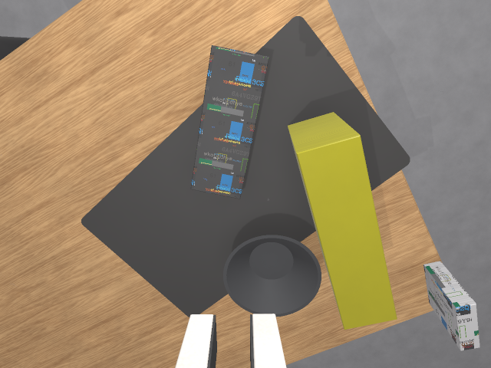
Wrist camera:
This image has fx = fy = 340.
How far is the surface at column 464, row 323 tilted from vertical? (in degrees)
90

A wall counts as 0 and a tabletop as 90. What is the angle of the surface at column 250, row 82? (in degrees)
90

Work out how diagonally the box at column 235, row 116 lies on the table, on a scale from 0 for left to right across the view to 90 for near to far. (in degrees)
79

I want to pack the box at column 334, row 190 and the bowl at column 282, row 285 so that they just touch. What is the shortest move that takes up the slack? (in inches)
0.3

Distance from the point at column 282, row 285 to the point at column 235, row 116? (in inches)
9.1

